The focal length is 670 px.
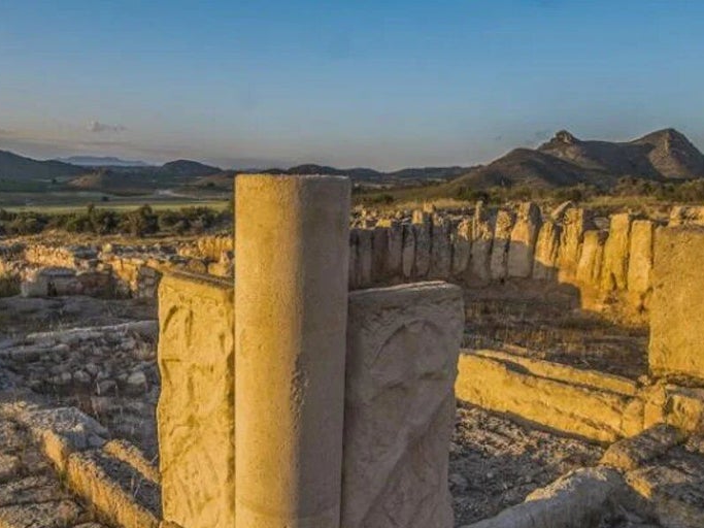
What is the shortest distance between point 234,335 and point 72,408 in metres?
3.77

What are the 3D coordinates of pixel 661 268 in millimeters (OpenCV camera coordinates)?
(3262, 49, 7415)

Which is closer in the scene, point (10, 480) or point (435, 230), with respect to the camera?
point (10, 480)

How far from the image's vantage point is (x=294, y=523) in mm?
2845

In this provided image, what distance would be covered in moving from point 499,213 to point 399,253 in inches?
104

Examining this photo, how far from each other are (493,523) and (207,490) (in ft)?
6.69

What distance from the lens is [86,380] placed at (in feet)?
26.1

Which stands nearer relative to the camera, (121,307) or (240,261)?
(240,261)

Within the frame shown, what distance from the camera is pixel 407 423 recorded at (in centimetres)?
319

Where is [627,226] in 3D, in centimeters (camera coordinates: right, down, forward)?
(508, -70, 1291)

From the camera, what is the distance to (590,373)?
308 inches

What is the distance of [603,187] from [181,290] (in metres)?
46.7

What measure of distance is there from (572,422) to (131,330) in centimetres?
578

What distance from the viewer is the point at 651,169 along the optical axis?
7112 centimetres

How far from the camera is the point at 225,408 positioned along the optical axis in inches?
118

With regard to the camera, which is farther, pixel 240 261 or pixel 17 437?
pixel 17 437

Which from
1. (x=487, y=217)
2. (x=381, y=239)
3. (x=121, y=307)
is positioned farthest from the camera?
(x=487, y=217)

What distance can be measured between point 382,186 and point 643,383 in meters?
58.3

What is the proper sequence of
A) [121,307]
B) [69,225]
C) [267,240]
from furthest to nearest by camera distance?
[69,225] → [121,307] → [267,240]

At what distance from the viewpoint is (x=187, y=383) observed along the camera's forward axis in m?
3.25

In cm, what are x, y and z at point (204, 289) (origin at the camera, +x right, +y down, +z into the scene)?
(-69, 12, 306)

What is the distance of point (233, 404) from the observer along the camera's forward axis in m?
2.98

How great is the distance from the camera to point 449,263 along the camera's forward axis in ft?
49.6
